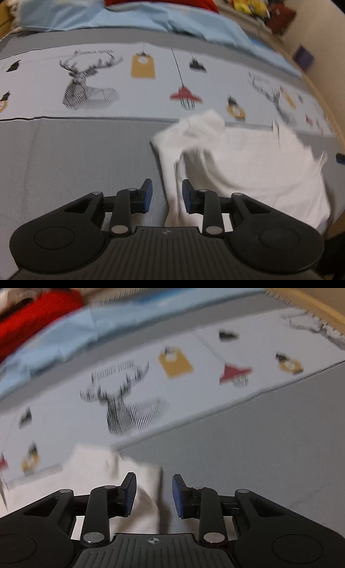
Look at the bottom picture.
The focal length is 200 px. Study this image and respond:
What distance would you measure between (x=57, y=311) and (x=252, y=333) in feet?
2.357

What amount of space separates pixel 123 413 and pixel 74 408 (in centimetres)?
14.9

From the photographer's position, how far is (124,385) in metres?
0.460

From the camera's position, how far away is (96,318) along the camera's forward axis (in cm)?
62.5

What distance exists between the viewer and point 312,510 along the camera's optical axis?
8.27 inches

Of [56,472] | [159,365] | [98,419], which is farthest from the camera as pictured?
[159,365]

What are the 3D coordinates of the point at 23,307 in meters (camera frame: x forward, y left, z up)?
(0.618, 0.660, 0.559)

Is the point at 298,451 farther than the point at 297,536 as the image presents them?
Yes

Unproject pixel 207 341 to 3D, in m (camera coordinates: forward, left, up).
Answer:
(0.502, -0.095, 0.228)

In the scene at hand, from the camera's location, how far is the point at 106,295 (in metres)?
1.043

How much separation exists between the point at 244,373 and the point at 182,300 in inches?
20.91

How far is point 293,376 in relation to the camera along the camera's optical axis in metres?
0.364

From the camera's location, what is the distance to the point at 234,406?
0.351m

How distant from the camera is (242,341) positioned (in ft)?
1.553

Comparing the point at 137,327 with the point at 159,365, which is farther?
the point at 137,327

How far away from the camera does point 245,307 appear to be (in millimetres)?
606

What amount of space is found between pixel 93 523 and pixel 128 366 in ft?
1.616

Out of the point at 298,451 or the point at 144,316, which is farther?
the point at 144,316

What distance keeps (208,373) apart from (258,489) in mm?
263

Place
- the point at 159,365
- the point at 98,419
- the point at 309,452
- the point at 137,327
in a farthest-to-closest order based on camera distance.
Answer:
the point at 137,327, the point at 159,365, the point at 98,419, the point at 309,452

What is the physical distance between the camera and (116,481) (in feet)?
0.995

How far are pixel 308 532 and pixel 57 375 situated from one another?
737 millimetres

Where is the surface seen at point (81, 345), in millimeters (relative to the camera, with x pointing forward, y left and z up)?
(641, 324, 303)
